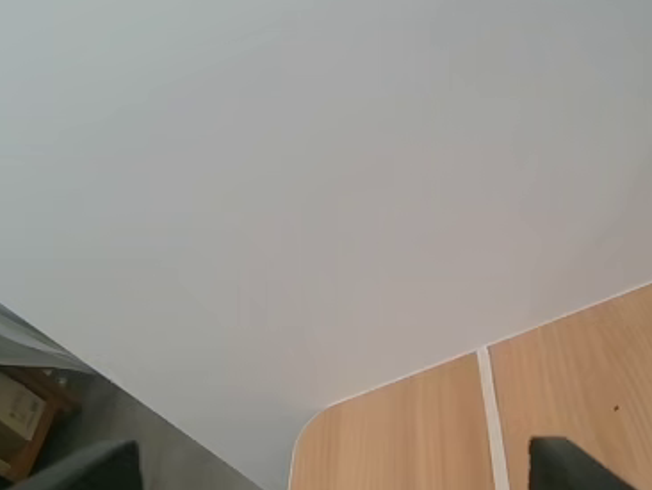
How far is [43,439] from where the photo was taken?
2330mm

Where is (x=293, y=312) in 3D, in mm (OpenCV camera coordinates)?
(-29, 62, 634)

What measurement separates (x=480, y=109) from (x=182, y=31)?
8.14 inches

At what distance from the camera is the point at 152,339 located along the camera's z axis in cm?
66.4

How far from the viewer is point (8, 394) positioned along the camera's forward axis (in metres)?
2.291

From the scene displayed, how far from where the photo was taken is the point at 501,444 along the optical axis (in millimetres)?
553

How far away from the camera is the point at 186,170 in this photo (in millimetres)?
541

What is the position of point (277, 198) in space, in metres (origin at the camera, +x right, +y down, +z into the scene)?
(-0.037, -0.035, 0.553)

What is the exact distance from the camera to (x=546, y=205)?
54.2 cm

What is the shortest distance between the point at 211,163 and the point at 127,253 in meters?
0.122

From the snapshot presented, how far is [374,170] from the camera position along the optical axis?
1.742 feet

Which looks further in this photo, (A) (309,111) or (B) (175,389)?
(B) (175,389)

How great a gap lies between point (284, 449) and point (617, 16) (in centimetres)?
55.5

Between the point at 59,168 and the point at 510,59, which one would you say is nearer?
the point at 510,59

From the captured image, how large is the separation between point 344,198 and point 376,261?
2.74 inches

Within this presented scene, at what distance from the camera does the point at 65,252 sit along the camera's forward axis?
600 millimetres

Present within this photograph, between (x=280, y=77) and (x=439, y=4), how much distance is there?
117mm

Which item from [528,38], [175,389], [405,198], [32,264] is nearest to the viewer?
[528,38]

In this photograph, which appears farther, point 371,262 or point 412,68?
point 371,262

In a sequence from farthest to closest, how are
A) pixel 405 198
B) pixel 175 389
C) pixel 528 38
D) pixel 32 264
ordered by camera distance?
pixel 175 389
pixel 32 264
pixel 405 198
pixel 528 38

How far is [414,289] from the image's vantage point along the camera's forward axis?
23.94 inches

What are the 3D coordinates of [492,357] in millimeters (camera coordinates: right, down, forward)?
(155, 105, 629)

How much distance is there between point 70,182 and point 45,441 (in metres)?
2.243
